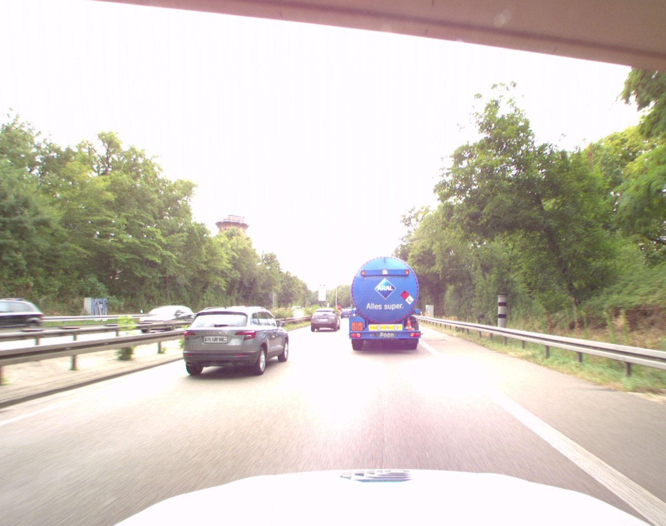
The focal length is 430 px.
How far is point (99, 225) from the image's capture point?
43542mm

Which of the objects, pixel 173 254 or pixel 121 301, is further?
pixel 173 254

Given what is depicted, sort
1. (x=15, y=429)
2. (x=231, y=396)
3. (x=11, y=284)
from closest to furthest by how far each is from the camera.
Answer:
(x=15, y=429) → (x=231, y=396) → (x=11, y=284)

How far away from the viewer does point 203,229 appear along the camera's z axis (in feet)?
174

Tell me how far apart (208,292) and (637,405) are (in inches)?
2575

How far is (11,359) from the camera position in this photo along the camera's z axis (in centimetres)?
826

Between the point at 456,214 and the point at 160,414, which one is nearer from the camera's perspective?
the point at 160,414

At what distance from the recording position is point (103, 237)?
41948 millimetres

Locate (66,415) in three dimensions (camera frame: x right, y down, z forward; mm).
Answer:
(-3886, 2238, 6464)

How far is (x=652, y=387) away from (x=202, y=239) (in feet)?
166

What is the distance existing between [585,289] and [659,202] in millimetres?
4762

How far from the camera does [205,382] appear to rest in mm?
9180

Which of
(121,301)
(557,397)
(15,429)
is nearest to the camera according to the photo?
(15,429)

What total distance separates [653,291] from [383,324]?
30.1ft

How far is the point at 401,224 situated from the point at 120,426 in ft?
241

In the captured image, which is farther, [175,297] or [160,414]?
[175,297]

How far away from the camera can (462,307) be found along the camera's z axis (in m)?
36.9

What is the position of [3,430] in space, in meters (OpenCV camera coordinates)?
(-4.22, 2.16, 5.72)

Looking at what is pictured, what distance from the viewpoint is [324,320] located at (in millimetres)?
27738

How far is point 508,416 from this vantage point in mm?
5647

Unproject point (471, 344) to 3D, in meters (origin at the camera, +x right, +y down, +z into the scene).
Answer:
(5.78, 3.38, 17.15)

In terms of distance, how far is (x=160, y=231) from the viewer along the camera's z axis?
47.7 m

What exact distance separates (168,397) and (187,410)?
141 cm
